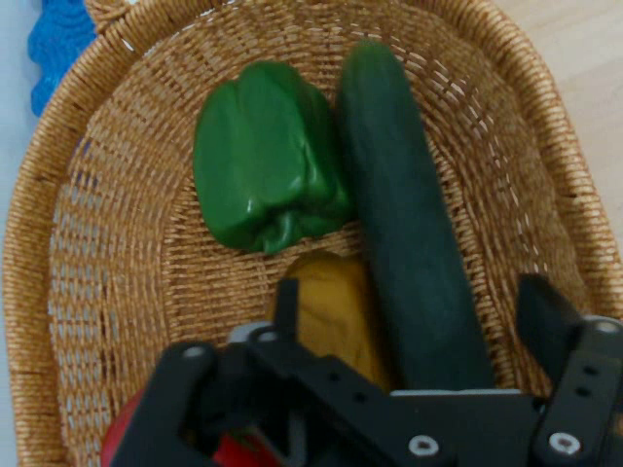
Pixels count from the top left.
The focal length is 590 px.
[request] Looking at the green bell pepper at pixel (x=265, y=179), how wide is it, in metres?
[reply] About 0.07 m.
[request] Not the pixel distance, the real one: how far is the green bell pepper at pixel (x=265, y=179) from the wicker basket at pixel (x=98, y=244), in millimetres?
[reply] About 113 mm.
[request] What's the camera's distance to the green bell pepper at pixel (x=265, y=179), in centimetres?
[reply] About 27 cm.
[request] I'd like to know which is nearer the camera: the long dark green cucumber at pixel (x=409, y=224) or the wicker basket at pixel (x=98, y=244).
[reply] The long dark green cucumber.
